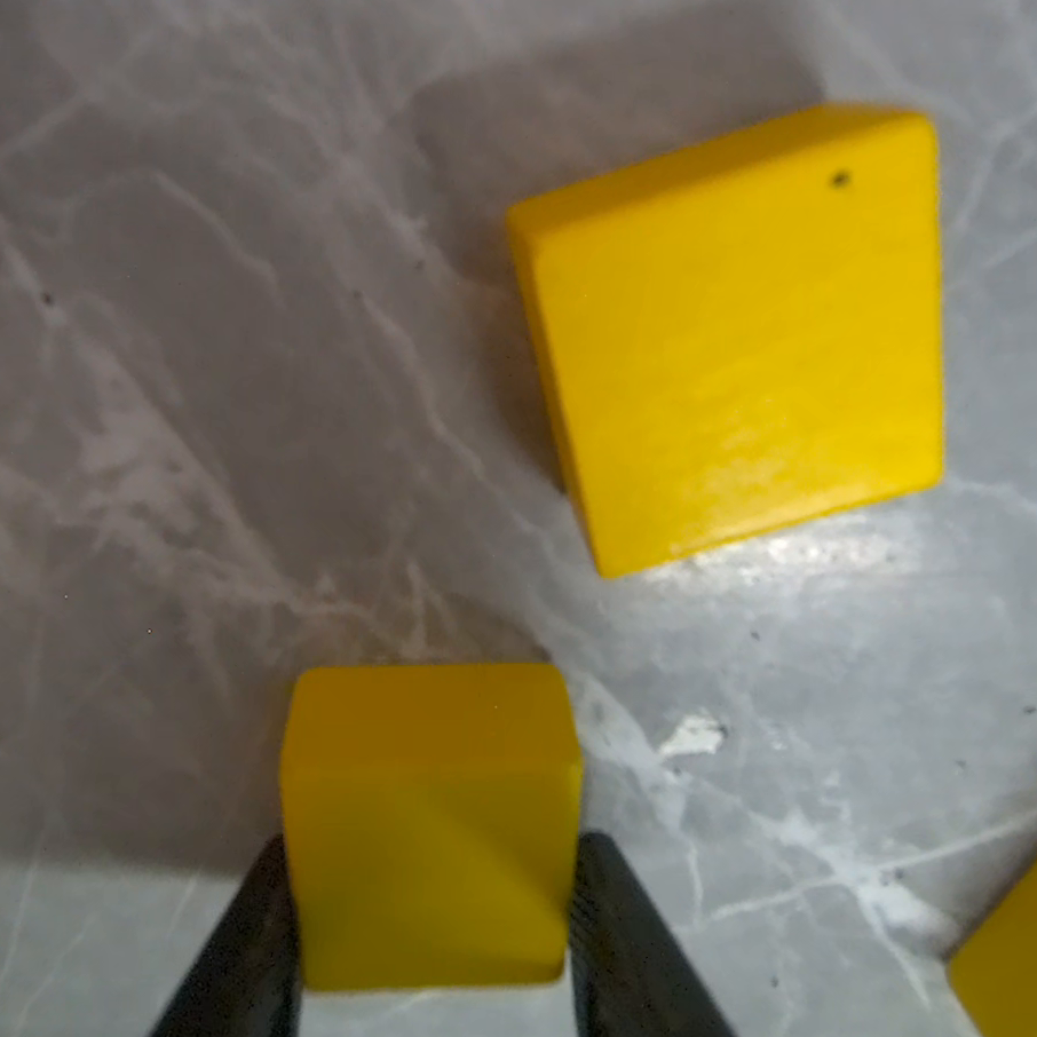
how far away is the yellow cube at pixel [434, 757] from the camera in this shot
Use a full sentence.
The yellow cube at pixel [434, 757] is at a depth of 8.0cm.
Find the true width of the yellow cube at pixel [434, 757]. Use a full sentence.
In reality, the yellow cube at pixel [434, 757] is 3.1cm wide.
